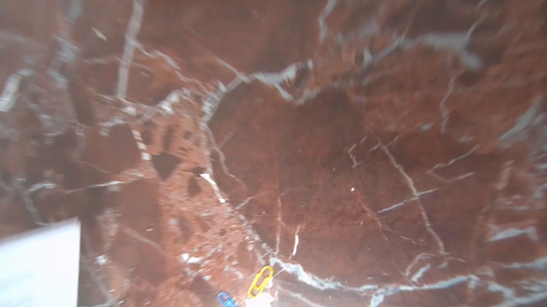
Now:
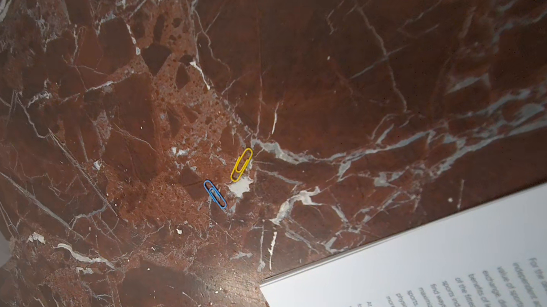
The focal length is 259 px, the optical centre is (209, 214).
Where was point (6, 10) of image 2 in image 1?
[12, 103]
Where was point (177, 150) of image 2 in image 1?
[188, 257]
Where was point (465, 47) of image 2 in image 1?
[505, 198]
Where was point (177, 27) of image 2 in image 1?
[188, 139]
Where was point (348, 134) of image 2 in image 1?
[379, 267]
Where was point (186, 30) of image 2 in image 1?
[197, 143]
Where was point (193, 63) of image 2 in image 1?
[204, 175]
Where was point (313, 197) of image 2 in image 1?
out of view
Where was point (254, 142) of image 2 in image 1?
[273, 261]
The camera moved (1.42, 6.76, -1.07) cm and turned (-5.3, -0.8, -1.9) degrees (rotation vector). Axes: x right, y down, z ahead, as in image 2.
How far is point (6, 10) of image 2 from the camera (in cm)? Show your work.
Same point in image 1: (12, 103)
Lens distortion: small, but non-square pixels can throw off triangulation
Estimated depth: about 31.4 cm
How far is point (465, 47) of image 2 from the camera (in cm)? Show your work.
Same point in image 1: (505, 198)
Lens distortion: small, but non-square pixels can throw off triangulation
Estimated depth: about 13.6 cm
